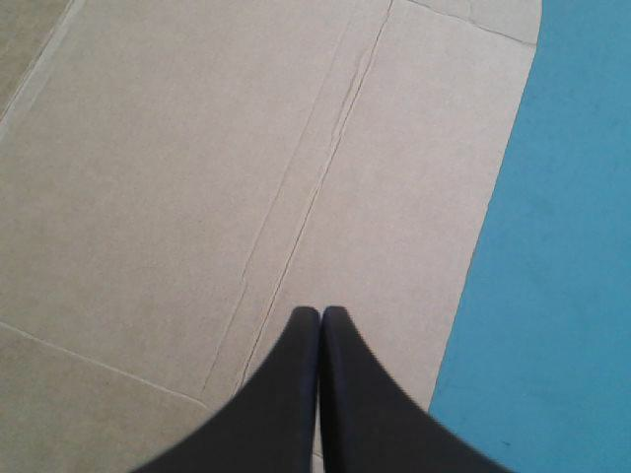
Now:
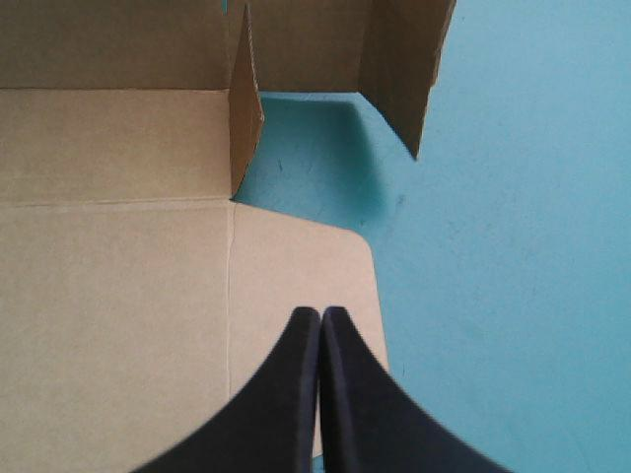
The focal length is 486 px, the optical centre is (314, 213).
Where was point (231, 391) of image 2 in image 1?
[278, 256]
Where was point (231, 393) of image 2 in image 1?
[278, 258]
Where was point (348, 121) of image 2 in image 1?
out of view
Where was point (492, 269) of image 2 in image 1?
[569, 140]
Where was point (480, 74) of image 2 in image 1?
out of view
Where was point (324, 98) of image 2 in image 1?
out of view
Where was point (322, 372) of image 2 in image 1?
on the gripper
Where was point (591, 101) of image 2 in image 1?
out of view
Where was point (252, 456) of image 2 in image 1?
on the gripper
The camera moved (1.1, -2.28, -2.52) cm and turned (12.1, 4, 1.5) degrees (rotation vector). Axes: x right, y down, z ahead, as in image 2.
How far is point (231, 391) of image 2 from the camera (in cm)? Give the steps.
In image 1: (278, 256)
Lens distortion: small
Corrected for the turn = (278, 256) rotated by (-12.1, -4, -1.5) degrees = (244, 365)
Parallax in y = 365 - 391 = -26 px
Pixels from centre = 365 - 213 = 152 px
Depth = (focal length · move down - pixels from centre · move ahead) / parallax = (486 · (-2.28) - 152 · (-2.52)) / (-26) = (-1108.08 - (-383.04)) / (-26) = -725.04 / (-26) = 27.9 cm
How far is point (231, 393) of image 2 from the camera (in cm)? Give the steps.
In image 1: (278, 258)
Lens distortion: small
Corrected for the turn = (278, 258) rotated by (-12.1, -4, -1.5) degrees = (244, 367)
Parallax in y = 367 - 393 = -26 px
Pixels from centre = 367 - 213 = 154 px
Depth = (focal length · move down - pixels from centre · move ahead) / parallax = (486 · (-2.28) - 154 · (-2.52)) / (-26) = (-1108.08 - (-388.08)) / (-26) = -720 / (-26) = 27.7 cm
